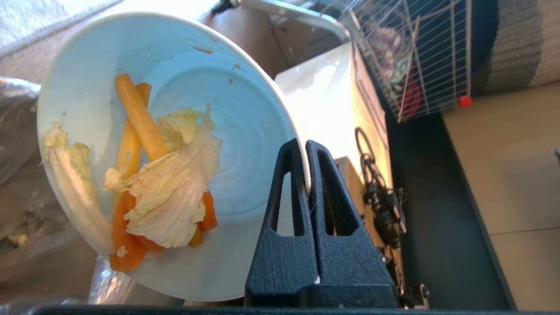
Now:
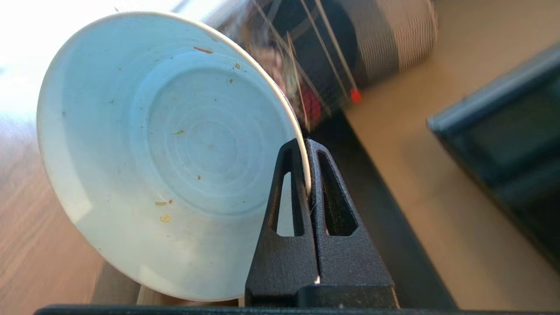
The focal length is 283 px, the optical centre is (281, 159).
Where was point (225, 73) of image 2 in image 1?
moved
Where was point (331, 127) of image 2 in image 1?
[427, 128]
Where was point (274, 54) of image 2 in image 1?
[395, 33]
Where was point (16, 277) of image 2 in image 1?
hidden
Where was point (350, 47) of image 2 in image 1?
[483, 44]
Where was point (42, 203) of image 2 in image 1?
hidden
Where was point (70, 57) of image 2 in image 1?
moved
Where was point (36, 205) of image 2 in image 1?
hidden
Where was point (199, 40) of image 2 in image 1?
on the gripper
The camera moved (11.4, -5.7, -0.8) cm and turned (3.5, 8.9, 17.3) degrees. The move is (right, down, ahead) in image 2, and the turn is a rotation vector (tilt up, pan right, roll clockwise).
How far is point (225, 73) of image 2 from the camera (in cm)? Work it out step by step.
Match in image 1: it moved, so can't triangulate
Depth ~ 14.2 cm
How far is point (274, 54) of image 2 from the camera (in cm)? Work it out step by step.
Match in image 1: (395, 33)
Lens distortion: small
With the camera's turn undone = (395, 33) rotated by (-3.5, -8.9, -17.3) degrees = (308, 37)
Disparity in x = 308 - 274 = 34 px
Pixels from centre = 308 - 281 = 27 px
Depth = (focal length * move right - pixels from centre * move ahead) / disparity = (283 * 11.4 - 27 * (-0.8)) / 34 = (3226.2 - (-21.6)) / 34 = 3247.8 / 34 = 95.5 cm
